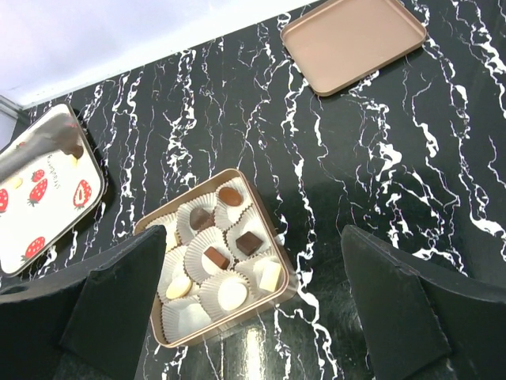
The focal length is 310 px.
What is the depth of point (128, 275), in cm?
10.7
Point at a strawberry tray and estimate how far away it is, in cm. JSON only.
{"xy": [58, 188], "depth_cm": 62.8}
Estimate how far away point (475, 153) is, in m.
0.381
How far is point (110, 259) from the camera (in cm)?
9.9
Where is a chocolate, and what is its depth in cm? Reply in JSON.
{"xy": [248, 243], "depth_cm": 42.2}
